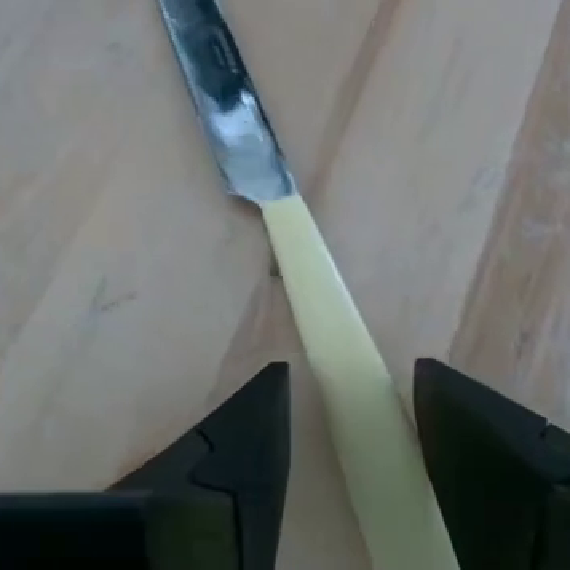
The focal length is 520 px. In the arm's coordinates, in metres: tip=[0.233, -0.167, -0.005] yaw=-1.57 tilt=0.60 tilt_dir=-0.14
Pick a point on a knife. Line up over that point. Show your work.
Knife: pixel (320, 315)
Spot straight below the gripper: (343, 379)
Gap right in the image ≈ -0.005 m
Gap up in the image ≈ 0.015 m
Image right, in the arm's axes = (cos(yaw), sin(yaw)) = (cos(-1.57), sin(-1.57)) = (0.001, -1.000)
Image up, in the arm's axes = (-sin(yaw), cos(yaw)) = (1.000, 0.001)
Move = gap right × image right + gap up × image up = -0.005 × (0.001, -1.000) + 0.015 × (1.000, 0.001) = (0.015, 0.005) m
Goal = tip + move = (0.233, -0.167) + (0.015, 0.005) = (0.248, -0.162) m
Length of the move = √(0.015² + 0.005²) = 0.016 m
Lined up to begin with (within 0.02 m)? 0.016 < 0.02, so yes
